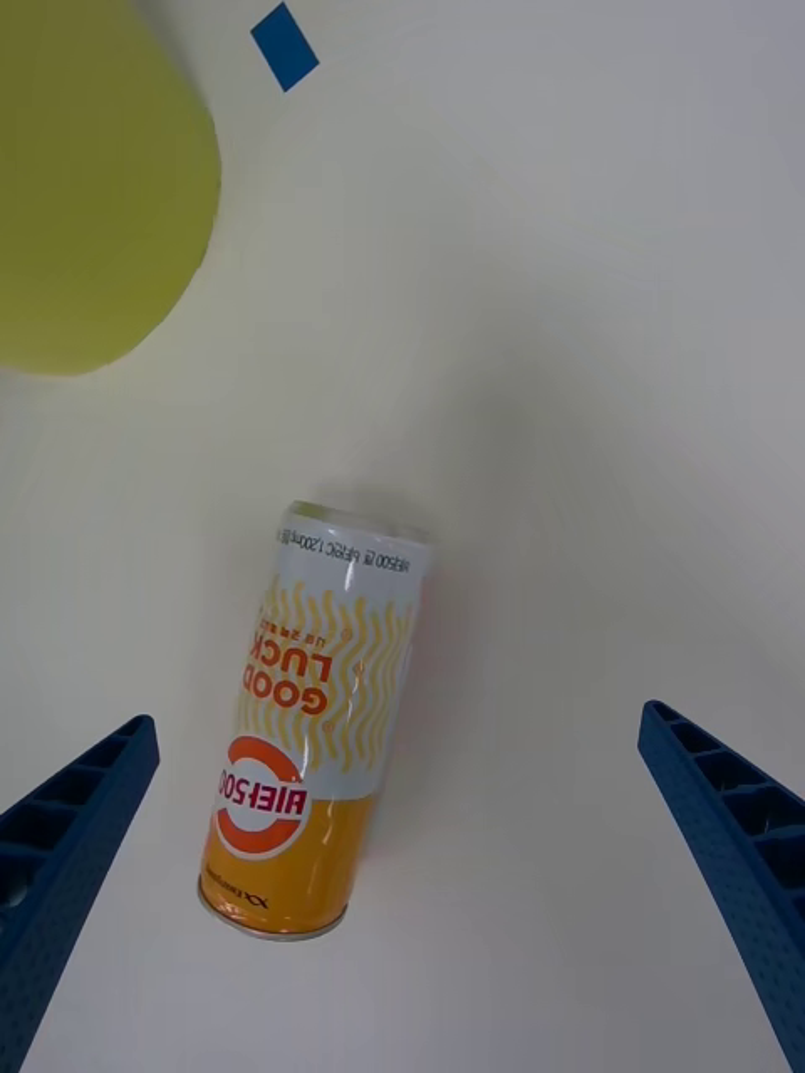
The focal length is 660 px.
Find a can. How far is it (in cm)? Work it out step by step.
Position in the image: (319, 721)
Edges: (237, 707), (389, 741)
Size in the image = √((389 − 237)² + (741 − 707)²) = 156 px
True size ≈ 5.0 cm
Distance from the camera = focal length × true size / size in the image = 660 × 5.0 / 156 = 21.2 cm
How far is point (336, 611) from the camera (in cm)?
20.0
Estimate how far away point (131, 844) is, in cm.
27.5
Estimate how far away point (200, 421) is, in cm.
27.8
